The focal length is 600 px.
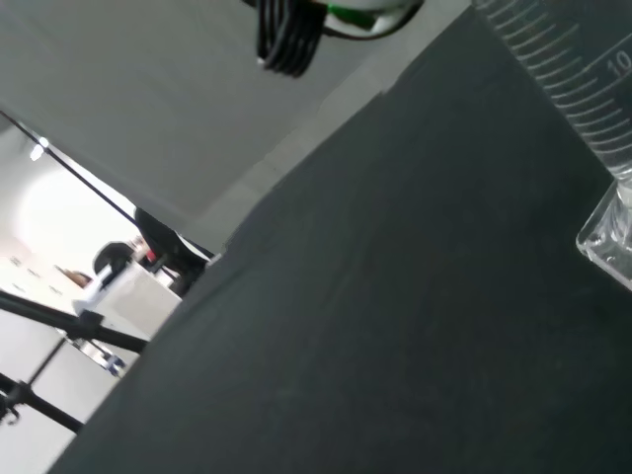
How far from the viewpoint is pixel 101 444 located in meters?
0.54

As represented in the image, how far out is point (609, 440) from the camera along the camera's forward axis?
12.8cm

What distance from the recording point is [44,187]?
6.47 m

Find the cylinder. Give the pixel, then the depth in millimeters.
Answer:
(578, 78), 128 millimeters

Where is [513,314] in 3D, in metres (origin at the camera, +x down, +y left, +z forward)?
(0.024, -0.061, 0.189)

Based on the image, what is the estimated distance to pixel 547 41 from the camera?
12.6 cm

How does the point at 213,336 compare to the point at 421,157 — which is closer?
the point at 421,157

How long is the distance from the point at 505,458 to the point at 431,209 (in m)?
0.18

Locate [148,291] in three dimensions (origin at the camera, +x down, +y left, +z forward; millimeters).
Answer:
(234, 738, 2626)

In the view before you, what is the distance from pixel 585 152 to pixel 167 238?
10.617 feet

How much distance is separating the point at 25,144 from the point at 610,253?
7114 millimetres

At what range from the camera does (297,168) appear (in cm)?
90.7

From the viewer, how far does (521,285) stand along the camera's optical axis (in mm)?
197

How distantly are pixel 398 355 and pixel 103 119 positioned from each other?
1385mm

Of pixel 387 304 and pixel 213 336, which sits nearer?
pixel 387 304

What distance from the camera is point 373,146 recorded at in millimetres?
572

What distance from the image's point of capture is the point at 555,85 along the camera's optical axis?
0.13 m
